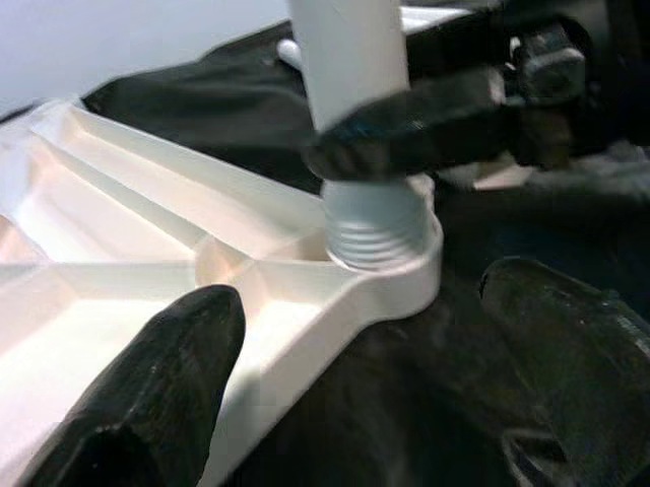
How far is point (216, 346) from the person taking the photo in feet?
0.27

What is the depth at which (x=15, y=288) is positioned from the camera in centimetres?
20.8

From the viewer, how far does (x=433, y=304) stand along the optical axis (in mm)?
189

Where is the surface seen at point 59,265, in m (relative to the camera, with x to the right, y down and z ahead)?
(-0.146, 0.012, 0.216)

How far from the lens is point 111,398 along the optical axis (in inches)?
2.30

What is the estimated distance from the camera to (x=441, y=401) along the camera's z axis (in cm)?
15.6

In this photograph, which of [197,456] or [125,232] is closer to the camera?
[197,456]

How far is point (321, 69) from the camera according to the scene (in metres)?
0.13

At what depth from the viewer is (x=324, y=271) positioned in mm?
176

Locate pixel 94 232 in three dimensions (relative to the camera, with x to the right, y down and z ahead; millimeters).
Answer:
(-151, -6, 257)

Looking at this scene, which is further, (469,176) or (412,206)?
(469,176)

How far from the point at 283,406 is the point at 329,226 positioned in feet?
0.24

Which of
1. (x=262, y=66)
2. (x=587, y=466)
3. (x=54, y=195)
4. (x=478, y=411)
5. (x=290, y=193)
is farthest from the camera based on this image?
(x=262, y=66)

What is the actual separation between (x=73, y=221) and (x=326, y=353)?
21.0 cm

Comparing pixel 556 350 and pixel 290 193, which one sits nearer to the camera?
pixel 556 350

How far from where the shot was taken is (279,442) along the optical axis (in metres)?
0.15

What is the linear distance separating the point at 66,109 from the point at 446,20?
1.310 ft

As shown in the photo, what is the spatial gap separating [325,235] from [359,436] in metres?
0.08

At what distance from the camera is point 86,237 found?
256mm

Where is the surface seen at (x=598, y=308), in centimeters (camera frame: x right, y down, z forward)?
(4.5, 1.1, 6.9)

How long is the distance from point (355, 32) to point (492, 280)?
8.1 cm

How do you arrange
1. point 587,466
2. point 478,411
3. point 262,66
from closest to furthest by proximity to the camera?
point 587,466 → point 478,411 → point 262,66

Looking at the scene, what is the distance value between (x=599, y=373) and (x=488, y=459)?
91mm
